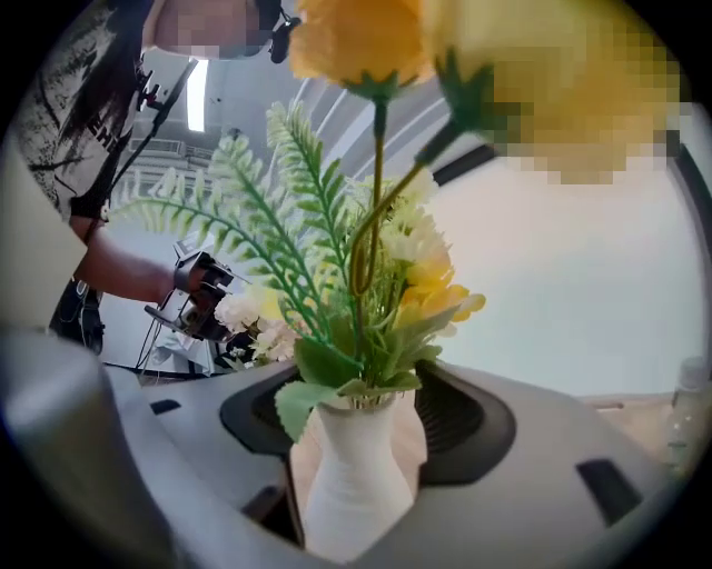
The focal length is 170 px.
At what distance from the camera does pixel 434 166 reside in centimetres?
79.8

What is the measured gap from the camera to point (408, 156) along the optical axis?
28.92 inches

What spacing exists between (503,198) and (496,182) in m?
0.098

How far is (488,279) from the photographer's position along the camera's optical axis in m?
0.653

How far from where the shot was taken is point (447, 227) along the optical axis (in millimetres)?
849

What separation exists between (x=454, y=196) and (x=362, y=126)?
66.8 centimetres

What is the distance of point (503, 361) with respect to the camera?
546mm

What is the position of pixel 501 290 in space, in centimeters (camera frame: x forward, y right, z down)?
(60.3, 61.7, 3.9)

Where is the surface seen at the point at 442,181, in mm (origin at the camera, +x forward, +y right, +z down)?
(841, 486, -588)

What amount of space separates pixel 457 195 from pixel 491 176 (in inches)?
8.19

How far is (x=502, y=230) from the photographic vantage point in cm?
60.9

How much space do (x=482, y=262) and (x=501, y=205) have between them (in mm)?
296

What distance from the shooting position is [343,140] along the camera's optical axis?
2.813 ft

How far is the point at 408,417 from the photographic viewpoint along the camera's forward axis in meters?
0.322

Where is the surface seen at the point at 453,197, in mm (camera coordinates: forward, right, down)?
(822, 534, -481)

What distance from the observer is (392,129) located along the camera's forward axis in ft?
2.495

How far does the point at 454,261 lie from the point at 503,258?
0.807 feet
